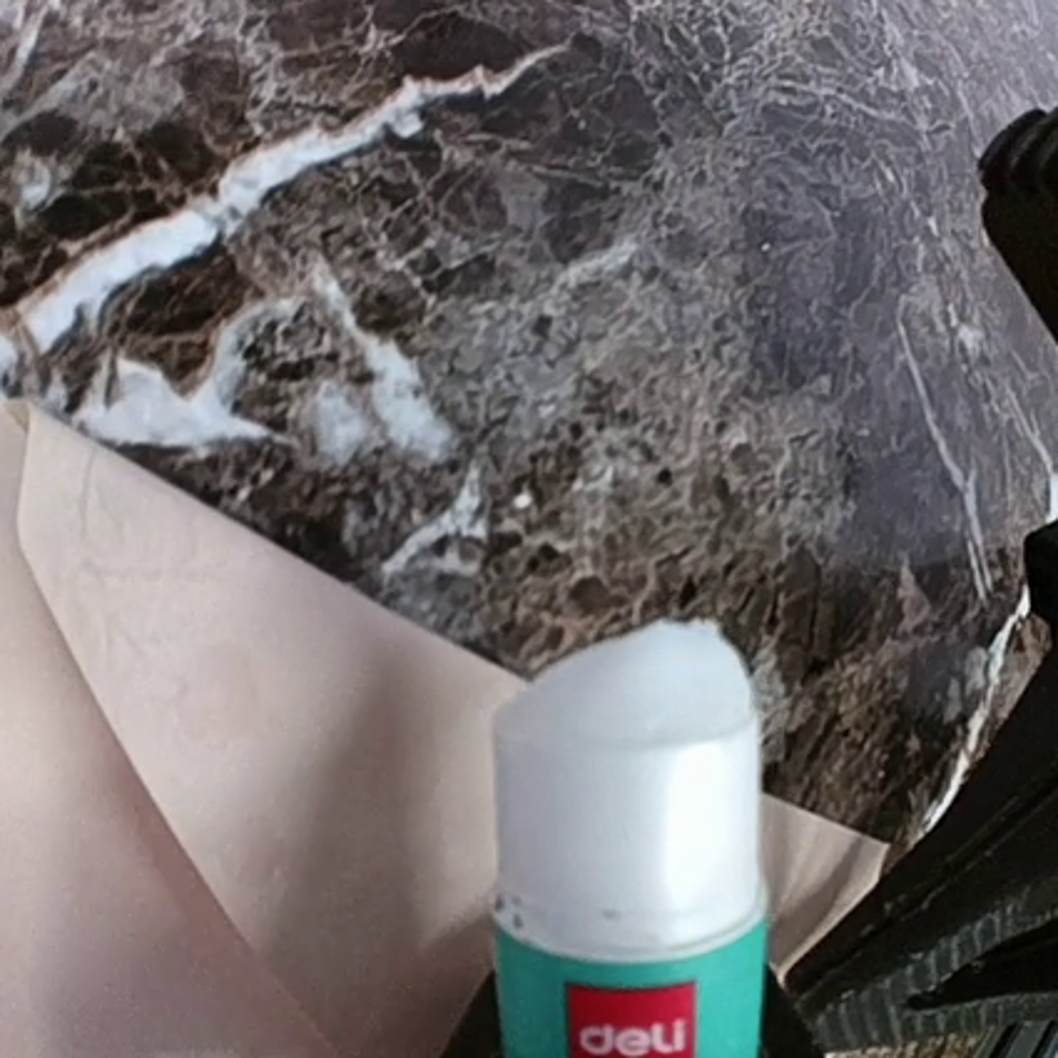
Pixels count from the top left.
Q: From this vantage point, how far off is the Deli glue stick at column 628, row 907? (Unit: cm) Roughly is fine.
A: 6 cm.
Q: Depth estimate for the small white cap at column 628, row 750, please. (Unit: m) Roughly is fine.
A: 0.06 m.
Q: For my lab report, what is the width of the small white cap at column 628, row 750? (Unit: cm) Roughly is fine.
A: 2 cm.
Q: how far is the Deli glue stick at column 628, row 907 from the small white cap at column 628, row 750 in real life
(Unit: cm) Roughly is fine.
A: 1 cm.
